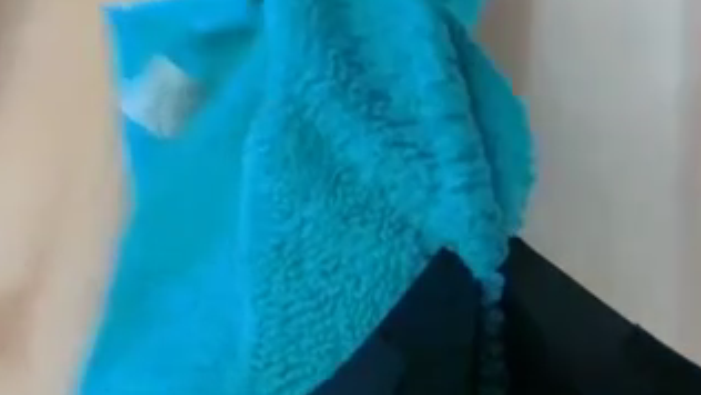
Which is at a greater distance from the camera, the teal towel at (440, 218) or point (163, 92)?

Point (163, 92).

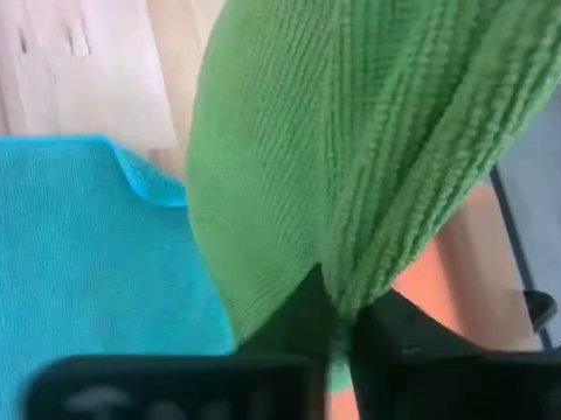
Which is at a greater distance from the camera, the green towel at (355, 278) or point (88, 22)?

Point (88, 22).

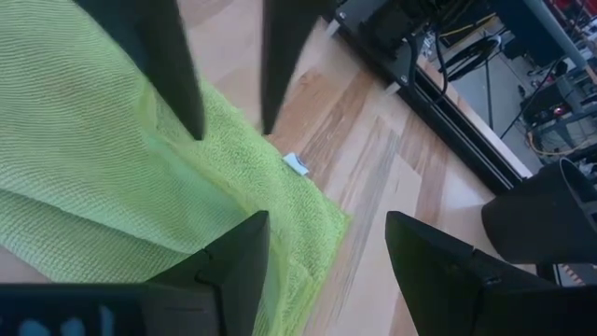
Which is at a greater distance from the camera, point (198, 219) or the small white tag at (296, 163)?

The small white tag at (296, 163).

